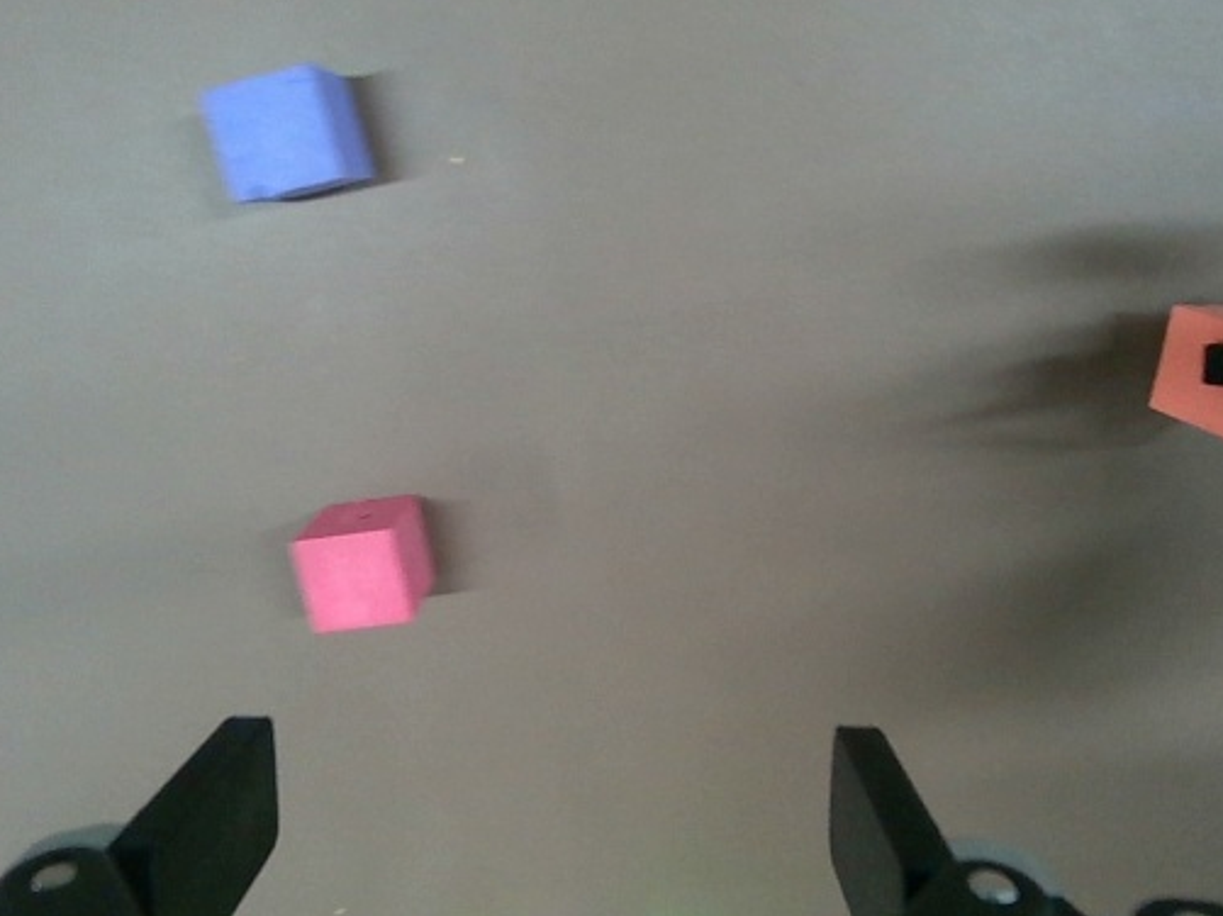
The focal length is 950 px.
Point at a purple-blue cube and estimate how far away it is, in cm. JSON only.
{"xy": [286, 135], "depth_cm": 48.5}
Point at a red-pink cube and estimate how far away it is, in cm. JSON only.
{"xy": [361, 563], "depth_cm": 54.4}
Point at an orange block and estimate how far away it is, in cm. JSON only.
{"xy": [1185, 378], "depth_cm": 49.9}
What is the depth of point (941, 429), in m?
0.574
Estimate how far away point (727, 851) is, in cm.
65.4
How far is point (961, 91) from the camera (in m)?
0.525
